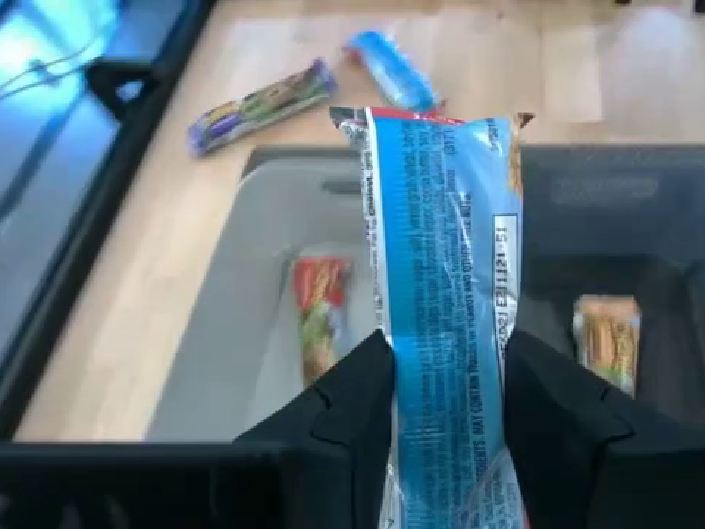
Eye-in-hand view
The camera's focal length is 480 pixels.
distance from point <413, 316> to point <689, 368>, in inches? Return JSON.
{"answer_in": 9.9}

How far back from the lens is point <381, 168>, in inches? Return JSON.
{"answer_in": 3.8}

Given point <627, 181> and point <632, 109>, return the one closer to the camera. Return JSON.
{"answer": "point <627, 181>"}

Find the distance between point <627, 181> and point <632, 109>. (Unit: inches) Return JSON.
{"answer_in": 6.0}

